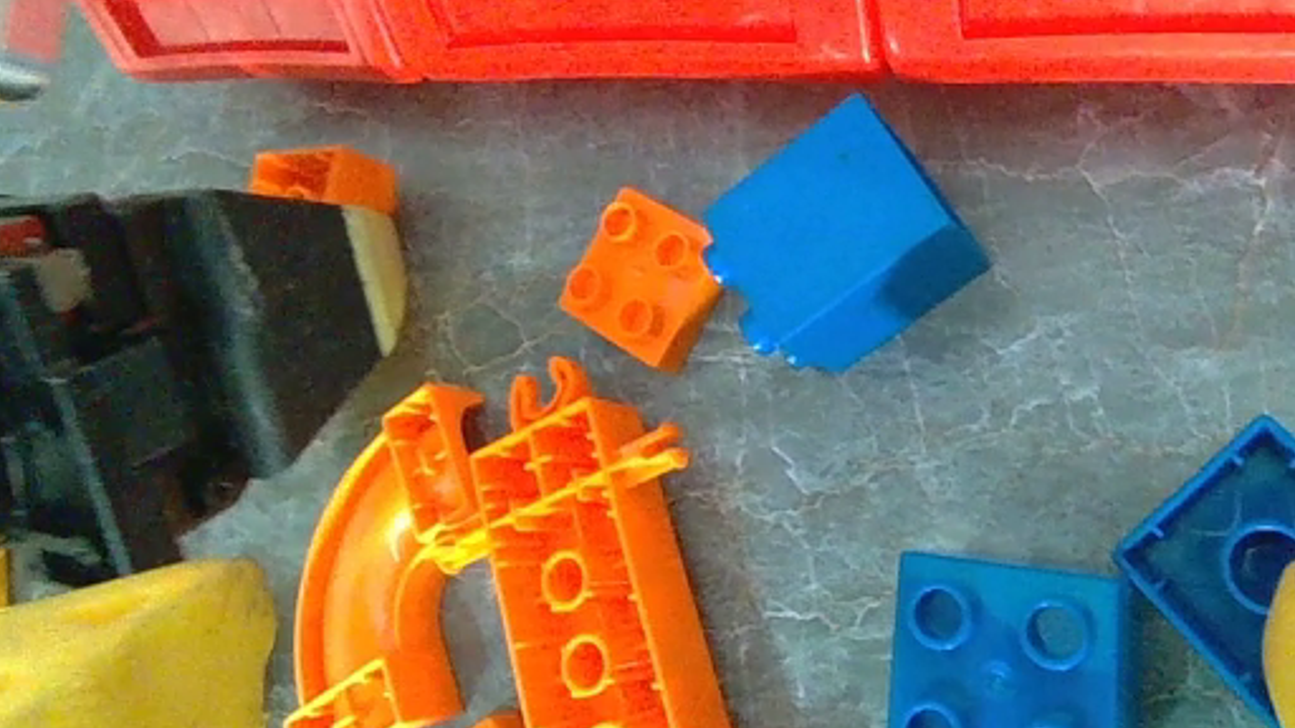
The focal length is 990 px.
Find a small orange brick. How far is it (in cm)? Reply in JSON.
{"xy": [643, 289], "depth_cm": 21.6}
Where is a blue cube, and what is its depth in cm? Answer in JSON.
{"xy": [1260, 509], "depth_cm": 15.2}
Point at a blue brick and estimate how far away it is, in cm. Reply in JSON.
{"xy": [1015, 698], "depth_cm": 13.6}
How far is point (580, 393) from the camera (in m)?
0.208
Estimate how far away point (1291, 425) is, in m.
0.165
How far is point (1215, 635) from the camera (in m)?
0.150
